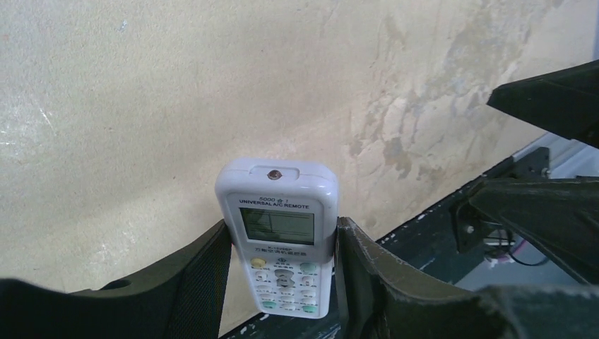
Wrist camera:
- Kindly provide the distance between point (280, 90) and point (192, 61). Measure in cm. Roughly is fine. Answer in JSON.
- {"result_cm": 6}
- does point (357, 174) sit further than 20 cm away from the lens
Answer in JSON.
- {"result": true}
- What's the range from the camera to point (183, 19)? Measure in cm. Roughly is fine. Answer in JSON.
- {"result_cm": 19}
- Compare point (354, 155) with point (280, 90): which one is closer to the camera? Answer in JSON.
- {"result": "point (280, 90)"}
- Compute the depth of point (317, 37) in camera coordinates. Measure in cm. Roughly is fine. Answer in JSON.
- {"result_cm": 23}
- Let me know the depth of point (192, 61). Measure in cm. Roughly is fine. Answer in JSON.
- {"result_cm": 20}
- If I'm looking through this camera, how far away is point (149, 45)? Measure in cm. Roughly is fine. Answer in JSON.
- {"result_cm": 18}
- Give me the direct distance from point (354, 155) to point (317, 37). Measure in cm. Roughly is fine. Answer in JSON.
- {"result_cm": 10}
